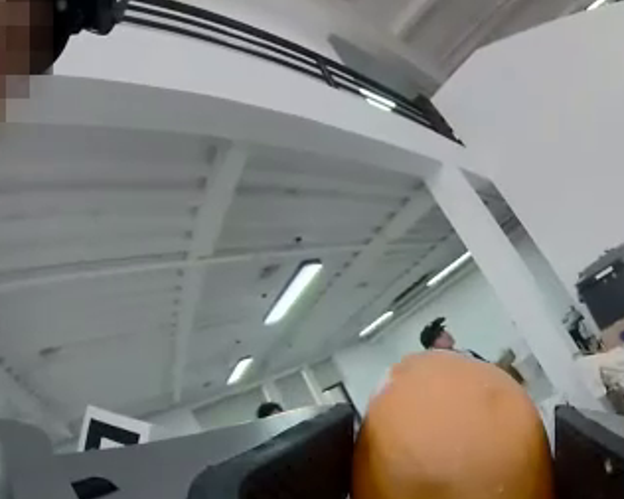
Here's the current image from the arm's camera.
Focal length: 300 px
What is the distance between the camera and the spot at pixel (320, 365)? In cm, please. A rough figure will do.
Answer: Estimated at 620 centimetres.
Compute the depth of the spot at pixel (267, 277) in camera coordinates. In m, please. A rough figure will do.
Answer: About 3.09 metres.
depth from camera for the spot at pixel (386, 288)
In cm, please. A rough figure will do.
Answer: It's roughly 481 centimetres from the lens.
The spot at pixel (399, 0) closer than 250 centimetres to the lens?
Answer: Nope.
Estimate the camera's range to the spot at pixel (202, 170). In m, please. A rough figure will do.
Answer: 1.78 metres from the camera.
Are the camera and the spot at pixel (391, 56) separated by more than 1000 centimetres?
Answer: Nope.
